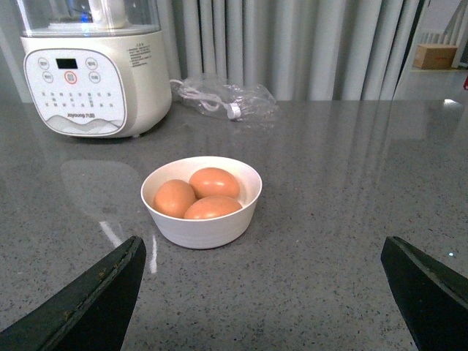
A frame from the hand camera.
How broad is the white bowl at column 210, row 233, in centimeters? 10.7 centimeters
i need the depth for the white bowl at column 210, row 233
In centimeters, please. 25.0 centimeters
